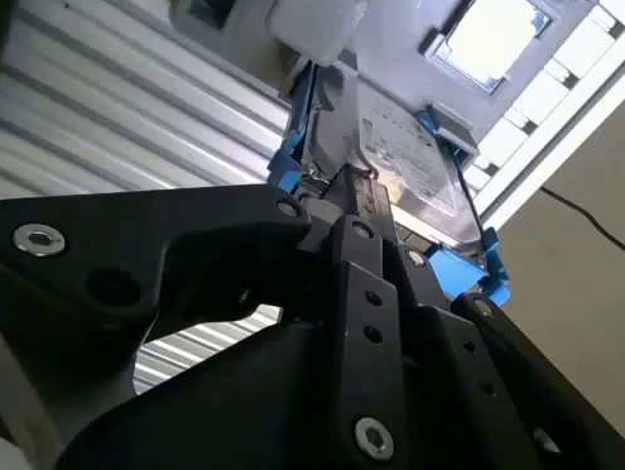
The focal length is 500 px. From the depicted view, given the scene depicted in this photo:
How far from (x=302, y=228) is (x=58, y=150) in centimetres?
32.0

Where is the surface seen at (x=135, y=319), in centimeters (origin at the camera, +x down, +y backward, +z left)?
(1.1, -7.0, 2.4)

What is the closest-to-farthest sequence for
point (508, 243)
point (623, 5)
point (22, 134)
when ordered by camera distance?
point (623, 5), point (22, 134), point (508, 243)

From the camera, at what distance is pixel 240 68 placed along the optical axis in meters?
0.323

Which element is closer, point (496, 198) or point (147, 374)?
point (496, 198)

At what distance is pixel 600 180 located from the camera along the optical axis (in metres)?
1.261

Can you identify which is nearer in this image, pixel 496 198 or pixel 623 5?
pixel 623 5

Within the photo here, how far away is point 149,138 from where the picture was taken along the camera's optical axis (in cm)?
35.8

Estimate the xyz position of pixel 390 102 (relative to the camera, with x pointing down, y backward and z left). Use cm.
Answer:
(-8.4, -31.3, -5.0)

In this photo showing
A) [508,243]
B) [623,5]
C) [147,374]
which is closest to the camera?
[623,5]

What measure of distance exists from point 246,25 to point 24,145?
0.188 meters

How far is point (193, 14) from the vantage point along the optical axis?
26.9 centimetres

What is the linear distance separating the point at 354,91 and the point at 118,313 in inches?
9.02

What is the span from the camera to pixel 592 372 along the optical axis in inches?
66.94

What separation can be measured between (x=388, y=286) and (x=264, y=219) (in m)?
0.029

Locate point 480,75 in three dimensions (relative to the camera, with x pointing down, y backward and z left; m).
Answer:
(-0.099, -0.301, -0.104)

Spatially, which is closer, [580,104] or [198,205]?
[198,205]

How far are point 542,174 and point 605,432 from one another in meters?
0.303

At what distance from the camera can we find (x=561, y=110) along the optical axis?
1.089 ft

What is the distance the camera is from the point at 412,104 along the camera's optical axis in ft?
1.067

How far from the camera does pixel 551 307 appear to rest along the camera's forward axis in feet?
5.008

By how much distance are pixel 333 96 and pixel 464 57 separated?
9.8 cm

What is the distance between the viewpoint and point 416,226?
205mm
